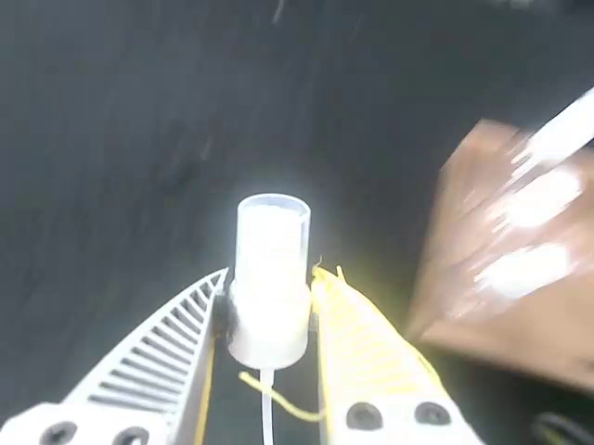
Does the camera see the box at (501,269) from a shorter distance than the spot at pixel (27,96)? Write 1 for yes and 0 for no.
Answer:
1
